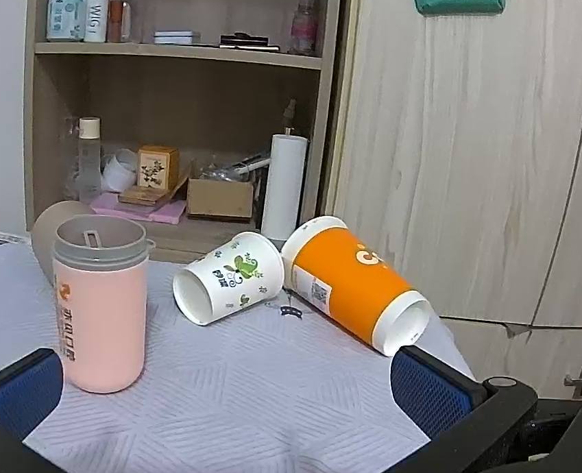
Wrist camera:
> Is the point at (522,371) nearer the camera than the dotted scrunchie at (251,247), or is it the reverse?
not in frame
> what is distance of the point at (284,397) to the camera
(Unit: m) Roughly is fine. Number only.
0.36
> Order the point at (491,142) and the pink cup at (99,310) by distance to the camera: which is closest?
pink cup at (99,310)
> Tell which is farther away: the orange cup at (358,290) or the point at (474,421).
orange cup at (358,290)
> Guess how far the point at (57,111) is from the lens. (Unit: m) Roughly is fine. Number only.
0.84
